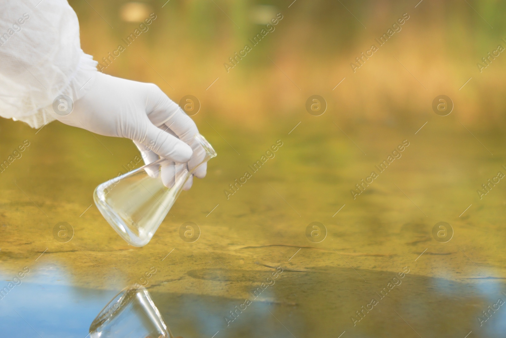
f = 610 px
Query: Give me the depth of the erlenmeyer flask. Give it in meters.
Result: 0.657 m.
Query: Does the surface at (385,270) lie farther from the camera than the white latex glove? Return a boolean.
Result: True
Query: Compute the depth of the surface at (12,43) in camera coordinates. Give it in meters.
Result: 0.562 m.
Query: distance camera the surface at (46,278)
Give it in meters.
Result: 0.864 m.
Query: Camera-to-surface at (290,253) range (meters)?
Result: 0.951 m.
